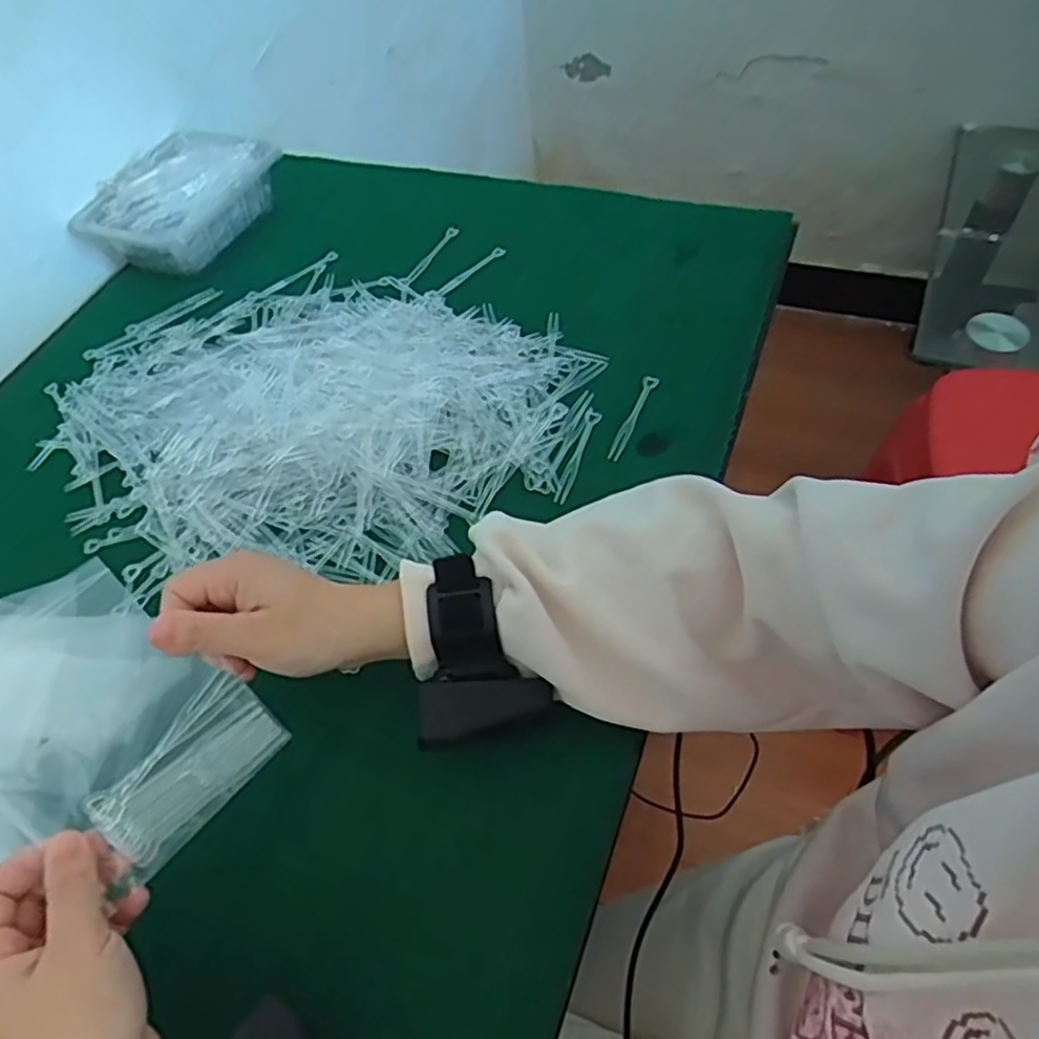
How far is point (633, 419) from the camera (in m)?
0.53
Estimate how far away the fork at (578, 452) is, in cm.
52.1
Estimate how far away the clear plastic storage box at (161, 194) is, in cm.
70.6
